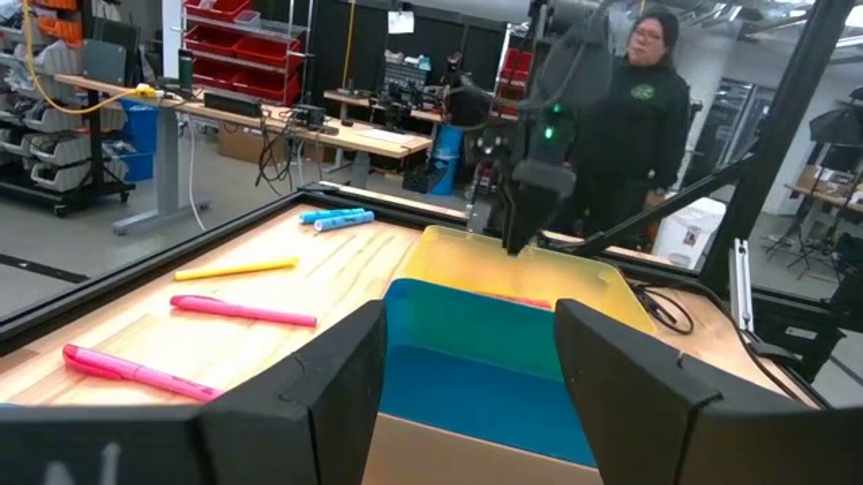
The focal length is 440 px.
The forward offset of the pink marker at (88, 361) from the gripper's fingertips along the gripper's axis is 6.8 in.
To face the pink marker at (88, 361) head-on, the hand should translate 10.5 in left and 5.3 in down.
